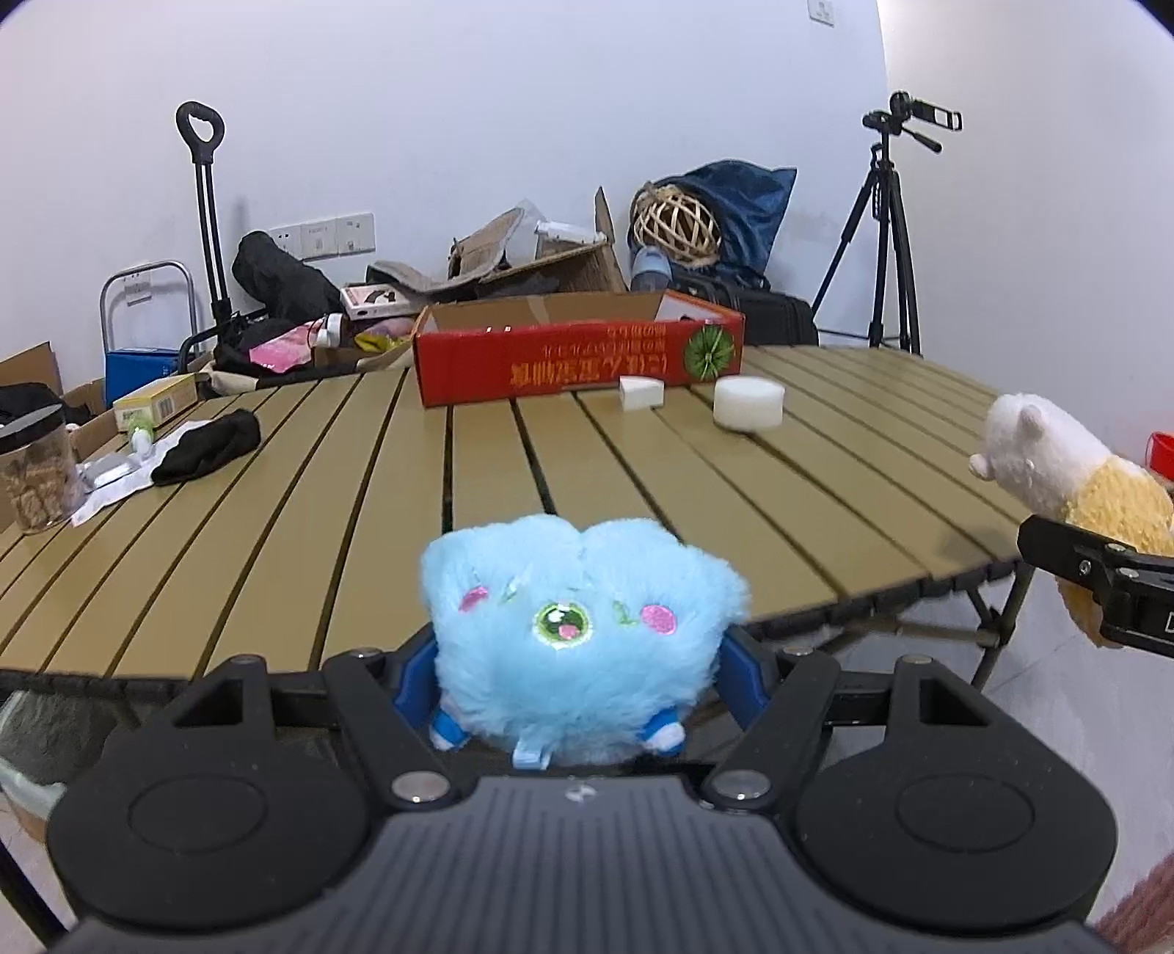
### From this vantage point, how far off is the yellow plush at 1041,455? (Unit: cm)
Roughly 17.9 cm from the viewpoint.

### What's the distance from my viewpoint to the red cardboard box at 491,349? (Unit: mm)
The camera is 491 mm from the red cardboard box at 491,349.

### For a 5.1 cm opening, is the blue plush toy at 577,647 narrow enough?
No

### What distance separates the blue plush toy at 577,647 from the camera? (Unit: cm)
About 11.3 cm.

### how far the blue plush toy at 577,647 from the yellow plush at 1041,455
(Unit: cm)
They're about 22.1 cm apart.

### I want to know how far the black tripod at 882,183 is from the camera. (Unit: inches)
It's about 37.9 in away.

